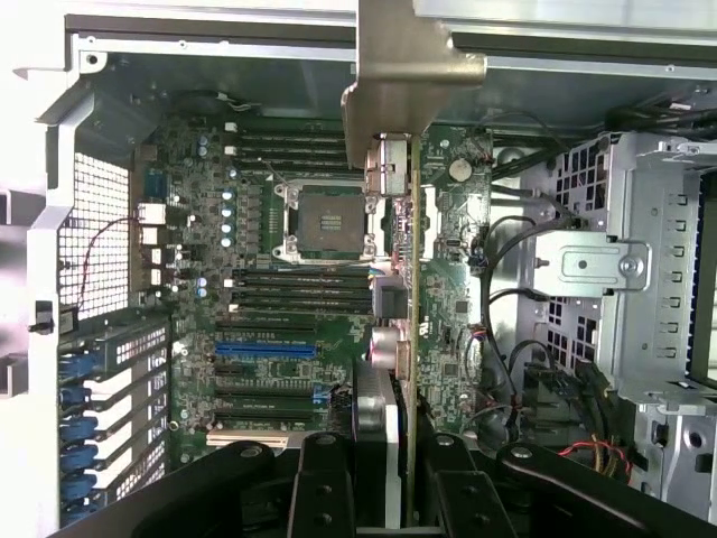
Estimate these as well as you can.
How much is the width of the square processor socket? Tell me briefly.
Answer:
Somewhere near 5.9 cm.
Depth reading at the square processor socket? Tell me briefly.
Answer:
Around 39.3 cm.
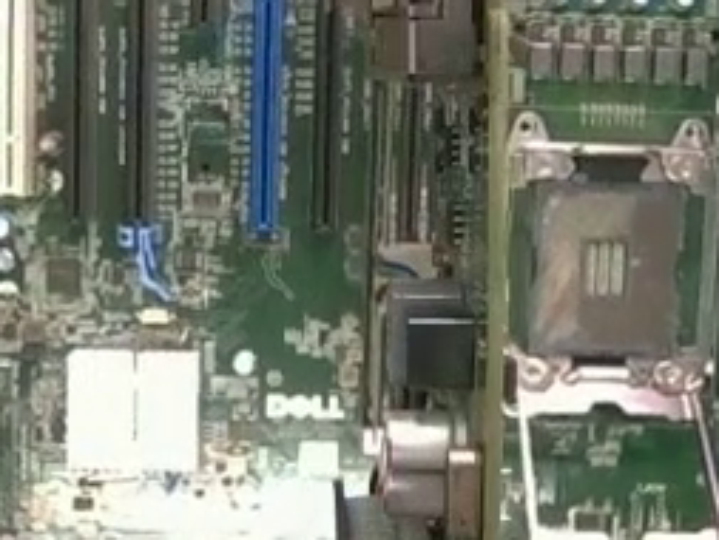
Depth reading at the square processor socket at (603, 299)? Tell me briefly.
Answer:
Around 37.8 cm.
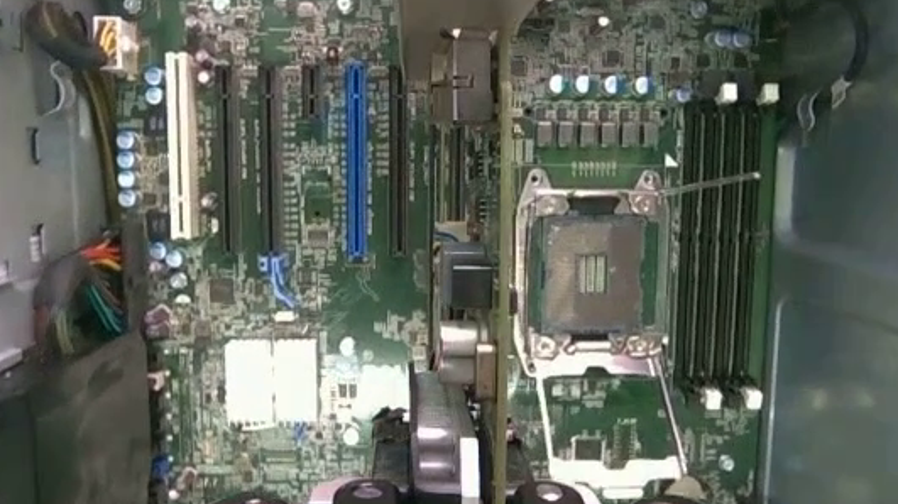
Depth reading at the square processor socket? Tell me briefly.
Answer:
Around 32.7 cm.
